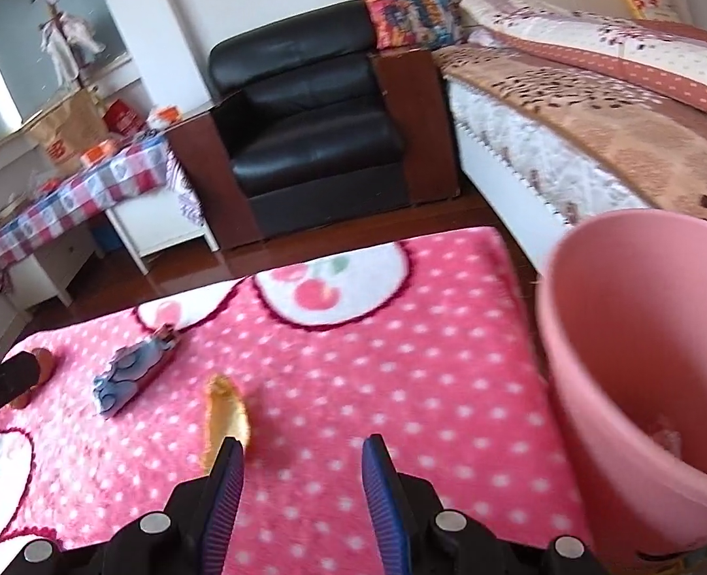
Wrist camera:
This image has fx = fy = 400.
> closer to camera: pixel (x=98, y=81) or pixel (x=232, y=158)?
It's pixel (x=232, y=158).
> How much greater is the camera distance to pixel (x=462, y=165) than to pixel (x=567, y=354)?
Looks like 1.16m.
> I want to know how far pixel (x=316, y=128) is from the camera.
It's 1.28m away.
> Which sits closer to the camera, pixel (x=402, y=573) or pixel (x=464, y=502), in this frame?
The closer one is pixel (x=402, y=573).
